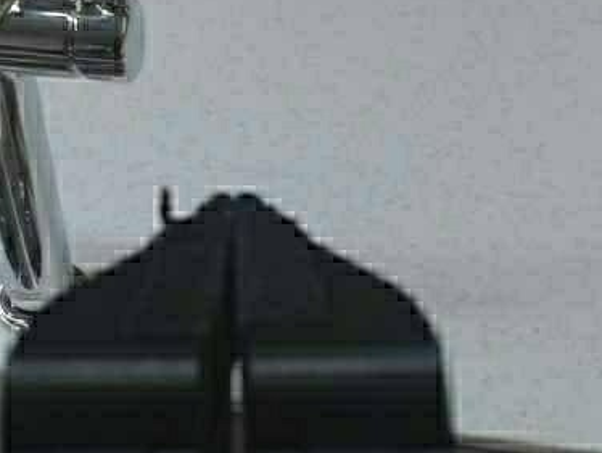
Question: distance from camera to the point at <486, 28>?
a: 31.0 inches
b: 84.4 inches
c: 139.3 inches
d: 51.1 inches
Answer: a

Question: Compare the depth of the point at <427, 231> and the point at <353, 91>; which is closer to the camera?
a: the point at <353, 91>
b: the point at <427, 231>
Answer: b

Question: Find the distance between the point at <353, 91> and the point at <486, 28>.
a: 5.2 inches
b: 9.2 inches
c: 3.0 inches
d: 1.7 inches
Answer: a

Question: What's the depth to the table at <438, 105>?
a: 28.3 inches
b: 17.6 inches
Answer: a

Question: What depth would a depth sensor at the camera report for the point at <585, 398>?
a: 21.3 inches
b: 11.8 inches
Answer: a

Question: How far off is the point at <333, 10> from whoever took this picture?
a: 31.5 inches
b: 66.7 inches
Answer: a

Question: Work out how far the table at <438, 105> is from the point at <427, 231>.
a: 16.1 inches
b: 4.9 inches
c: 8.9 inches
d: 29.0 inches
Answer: b

